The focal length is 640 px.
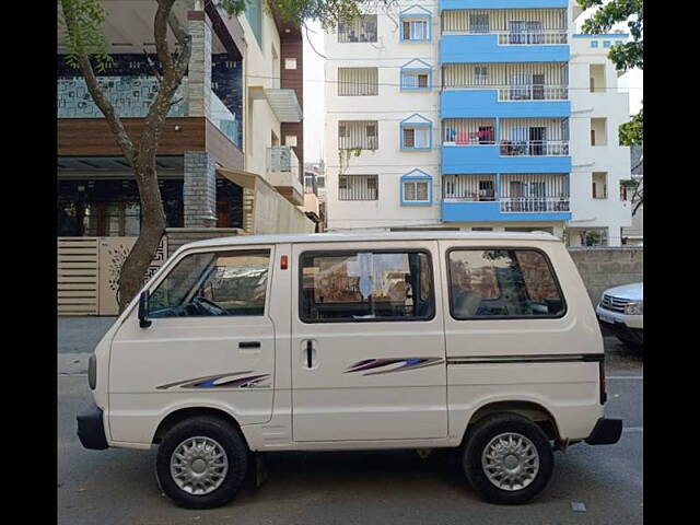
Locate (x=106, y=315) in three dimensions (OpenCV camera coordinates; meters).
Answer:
(-5.56, 1.21, 14.64)

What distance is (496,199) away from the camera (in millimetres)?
36469

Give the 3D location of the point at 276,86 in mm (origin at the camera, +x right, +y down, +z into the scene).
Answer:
(-3508, -8341, 30469)

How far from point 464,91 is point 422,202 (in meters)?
6.67

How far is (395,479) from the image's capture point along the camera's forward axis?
5.18 m

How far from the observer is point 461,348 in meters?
4.66

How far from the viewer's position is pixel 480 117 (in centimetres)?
3647

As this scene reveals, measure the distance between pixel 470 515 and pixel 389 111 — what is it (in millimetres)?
34620

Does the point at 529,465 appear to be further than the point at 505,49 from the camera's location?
No

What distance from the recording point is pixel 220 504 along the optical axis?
4.61 meters

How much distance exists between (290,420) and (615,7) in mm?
11823

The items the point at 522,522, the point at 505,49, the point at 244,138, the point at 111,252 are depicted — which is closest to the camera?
the point at 522,522

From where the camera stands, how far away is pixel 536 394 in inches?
185

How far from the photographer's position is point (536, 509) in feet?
15.1

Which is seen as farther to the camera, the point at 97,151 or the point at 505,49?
the point at 505,49

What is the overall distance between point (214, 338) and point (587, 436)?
2.83 metres

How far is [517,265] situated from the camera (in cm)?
490

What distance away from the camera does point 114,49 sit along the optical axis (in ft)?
59.9

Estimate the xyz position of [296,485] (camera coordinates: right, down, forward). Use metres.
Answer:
(-0.42, 1.76, 5.08)

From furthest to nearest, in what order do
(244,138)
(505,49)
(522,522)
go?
(505,49) > (244,138) > (522,522)

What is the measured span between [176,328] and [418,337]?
1.75 meters

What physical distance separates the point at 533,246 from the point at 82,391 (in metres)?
6.49
